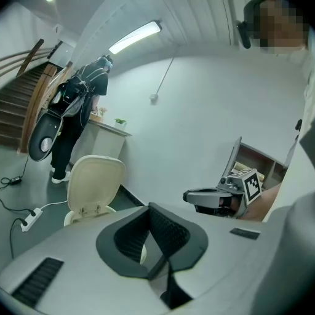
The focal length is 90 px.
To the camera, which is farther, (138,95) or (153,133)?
(138,95)

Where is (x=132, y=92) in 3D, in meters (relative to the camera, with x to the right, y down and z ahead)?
(-0.417, -1.134, 1.378)

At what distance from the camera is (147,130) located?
1.131 metres

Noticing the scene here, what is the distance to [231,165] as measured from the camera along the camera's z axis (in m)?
0.574

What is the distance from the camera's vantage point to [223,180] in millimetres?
228

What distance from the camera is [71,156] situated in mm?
1140

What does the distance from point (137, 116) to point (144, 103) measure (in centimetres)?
20.6

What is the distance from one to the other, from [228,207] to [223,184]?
0.202 feet

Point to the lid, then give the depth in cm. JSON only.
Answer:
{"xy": [95, 181], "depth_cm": 27.9}

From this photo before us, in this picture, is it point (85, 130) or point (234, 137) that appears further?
point (85, 130)

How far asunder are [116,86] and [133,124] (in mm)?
1360

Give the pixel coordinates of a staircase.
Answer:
(2, 104)

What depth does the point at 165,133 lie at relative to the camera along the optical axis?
101.5 centimetres

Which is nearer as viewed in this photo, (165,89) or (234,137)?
(234,137)

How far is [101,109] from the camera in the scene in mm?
1355

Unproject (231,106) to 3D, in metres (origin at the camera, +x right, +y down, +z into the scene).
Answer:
(0.718, -0.486, 0.709)

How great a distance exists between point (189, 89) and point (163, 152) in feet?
2.613

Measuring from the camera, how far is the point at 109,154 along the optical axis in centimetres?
90.4

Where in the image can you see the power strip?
[32, 218]

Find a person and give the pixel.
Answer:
(99, 81)

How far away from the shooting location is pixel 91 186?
0.275 metres
